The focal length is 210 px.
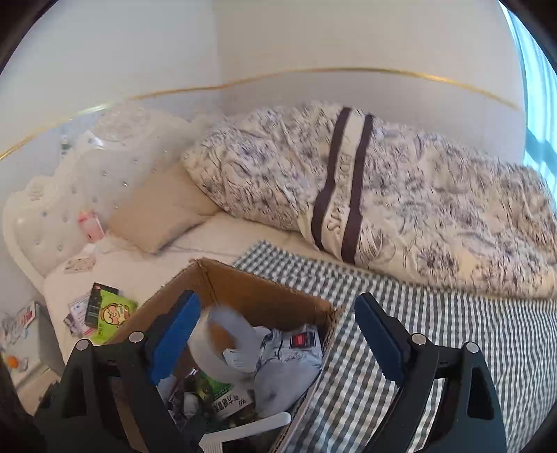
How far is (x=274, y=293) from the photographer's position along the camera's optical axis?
0.270m

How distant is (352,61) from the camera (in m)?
0.833

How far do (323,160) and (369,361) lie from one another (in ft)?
2.005

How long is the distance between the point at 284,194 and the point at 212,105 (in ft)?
3.891

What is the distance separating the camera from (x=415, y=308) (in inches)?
14.17

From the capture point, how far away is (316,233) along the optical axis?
1.675 ft

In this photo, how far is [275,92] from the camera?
1.141 meters

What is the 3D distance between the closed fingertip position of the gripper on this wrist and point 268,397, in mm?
102

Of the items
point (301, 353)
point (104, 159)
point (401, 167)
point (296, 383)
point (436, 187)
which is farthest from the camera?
point (104, 159)

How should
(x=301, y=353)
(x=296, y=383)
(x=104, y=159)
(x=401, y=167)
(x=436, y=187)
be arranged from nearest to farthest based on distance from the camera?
(x=296, y=383) < (x=301, y=353) < (x=436, y=187) < (x=401, y=167) < (x=104, y=159)

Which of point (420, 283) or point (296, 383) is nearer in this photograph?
point (296, 383)

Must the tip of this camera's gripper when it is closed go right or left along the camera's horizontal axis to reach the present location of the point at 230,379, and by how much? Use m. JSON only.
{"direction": "left", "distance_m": 0.052}

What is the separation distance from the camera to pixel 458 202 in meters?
0.462

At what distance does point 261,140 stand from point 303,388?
2.476 ft

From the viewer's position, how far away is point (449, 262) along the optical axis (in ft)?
1.181

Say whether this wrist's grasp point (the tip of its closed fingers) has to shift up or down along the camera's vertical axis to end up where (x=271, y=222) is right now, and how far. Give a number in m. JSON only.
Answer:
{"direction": "up", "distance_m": 0.070}

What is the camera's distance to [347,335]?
0.339 m

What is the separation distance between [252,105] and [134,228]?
1.112 meters

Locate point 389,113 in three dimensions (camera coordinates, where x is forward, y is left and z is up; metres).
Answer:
(0.892, -0.586, 0.632)

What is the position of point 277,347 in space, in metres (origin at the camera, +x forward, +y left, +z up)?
(0.182, 0.001, -0.107)

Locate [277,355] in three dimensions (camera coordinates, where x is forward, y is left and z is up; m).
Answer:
(0.163, 0.000, -0.105)

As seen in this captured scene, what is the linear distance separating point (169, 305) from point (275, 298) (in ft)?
0.509

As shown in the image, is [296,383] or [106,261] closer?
[296,383]

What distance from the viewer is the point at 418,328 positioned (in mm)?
320

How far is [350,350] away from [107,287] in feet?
1.849

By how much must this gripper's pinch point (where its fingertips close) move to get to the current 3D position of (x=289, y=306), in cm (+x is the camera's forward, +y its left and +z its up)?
(13.9, -1.3, -5.8)
